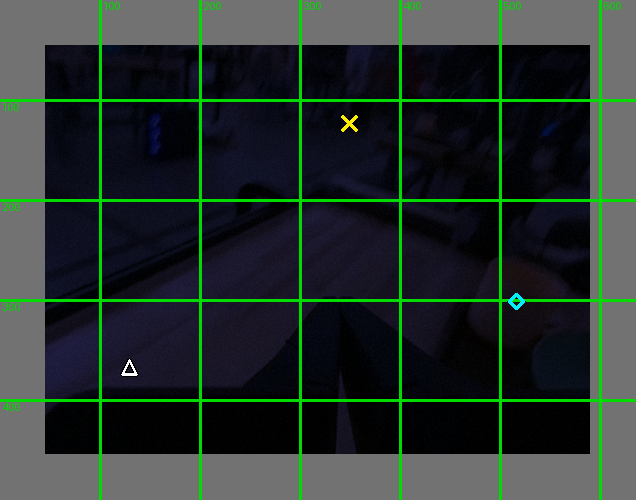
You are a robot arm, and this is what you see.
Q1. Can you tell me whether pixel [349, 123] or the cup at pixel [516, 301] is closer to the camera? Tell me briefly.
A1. I'd say the cup at pixel [516, 301].

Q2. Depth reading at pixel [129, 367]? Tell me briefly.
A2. It's about 33.3 cm away.

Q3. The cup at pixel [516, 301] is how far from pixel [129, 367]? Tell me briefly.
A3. About 41.4 cm, straight-line.

